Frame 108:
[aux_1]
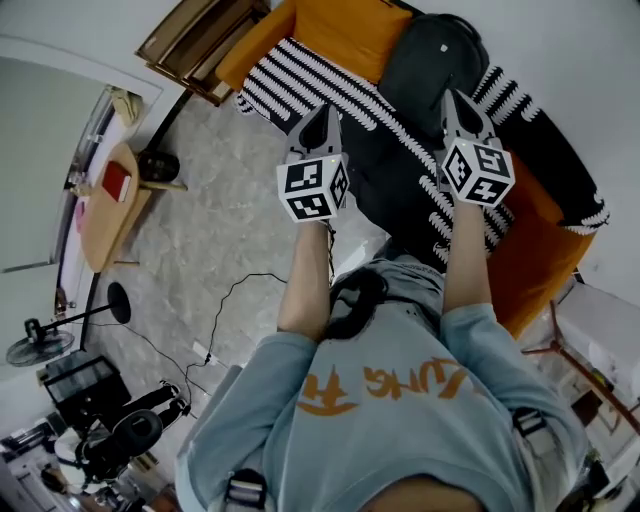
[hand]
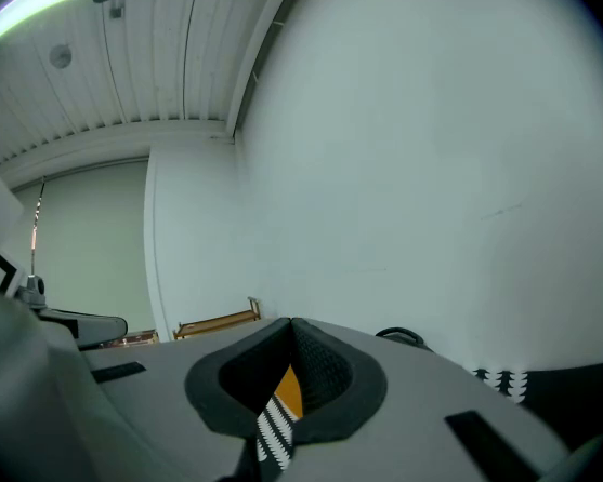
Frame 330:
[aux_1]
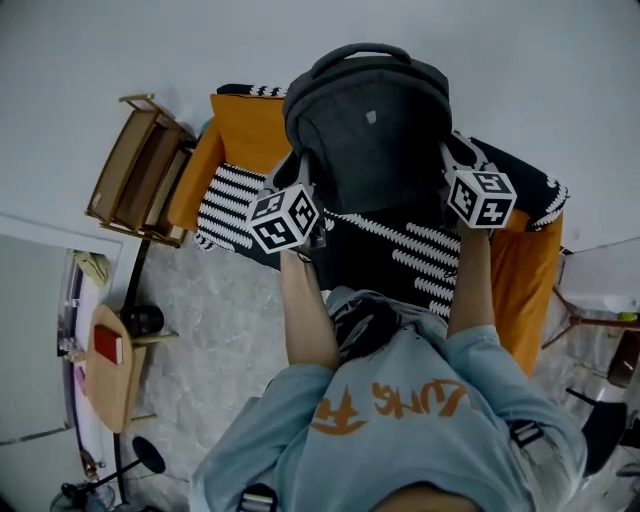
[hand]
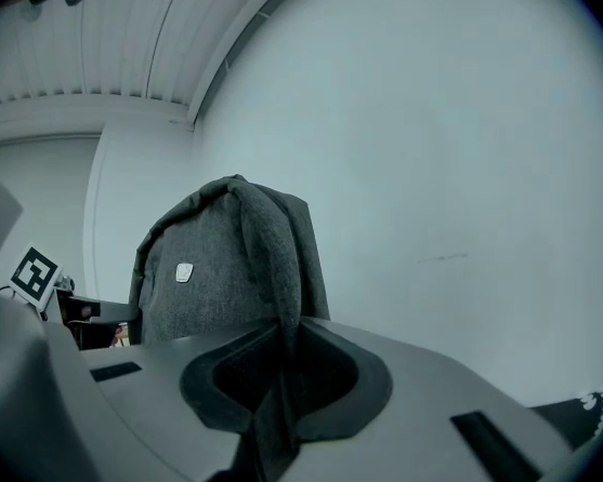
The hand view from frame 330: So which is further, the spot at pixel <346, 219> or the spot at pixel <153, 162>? spot at pixel <153, 162>
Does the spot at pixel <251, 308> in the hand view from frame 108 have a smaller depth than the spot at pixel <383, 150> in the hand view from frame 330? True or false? False.
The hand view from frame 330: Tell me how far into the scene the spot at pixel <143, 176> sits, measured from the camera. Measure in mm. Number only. 1077
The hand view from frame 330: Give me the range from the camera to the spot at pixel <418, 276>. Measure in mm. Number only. 292
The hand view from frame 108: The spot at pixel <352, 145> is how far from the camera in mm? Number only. 520
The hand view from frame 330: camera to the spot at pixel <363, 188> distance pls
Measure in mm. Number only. 370
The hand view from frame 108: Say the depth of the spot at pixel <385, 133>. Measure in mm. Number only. 409
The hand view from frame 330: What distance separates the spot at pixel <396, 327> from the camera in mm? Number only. 319
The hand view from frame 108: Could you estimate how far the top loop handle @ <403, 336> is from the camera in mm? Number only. 388
